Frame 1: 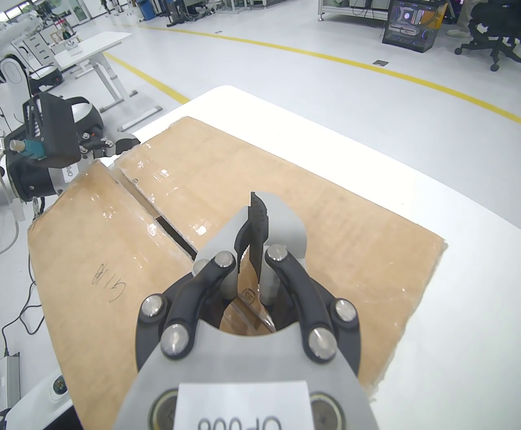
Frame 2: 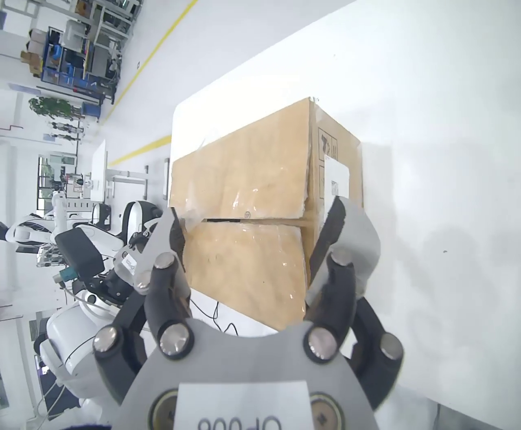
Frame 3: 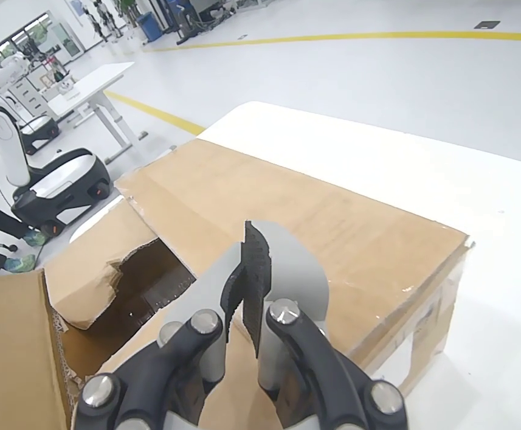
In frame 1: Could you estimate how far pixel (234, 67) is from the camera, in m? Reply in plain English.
About 2.2 metres from the camera.
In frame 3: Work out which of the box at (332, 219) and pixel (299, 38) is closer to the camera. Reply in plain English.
The box at (332, 219), by the look of it.
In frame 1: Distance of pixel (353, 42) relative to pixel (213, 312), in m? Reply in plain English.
Roughly 3.0 metres.
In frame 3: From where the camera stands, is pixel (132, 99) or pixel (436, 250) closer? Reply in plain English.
Pixel (436, 250) sits closer.
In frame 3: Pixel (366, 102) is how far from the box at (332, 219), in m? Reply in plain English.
My estimate is 1.8 metres.
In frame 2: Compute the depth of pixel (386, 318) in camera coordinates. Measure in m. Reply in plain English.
Depth: 0.3 metres.
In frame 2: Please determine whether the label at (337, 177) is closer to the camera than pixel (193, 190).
yes
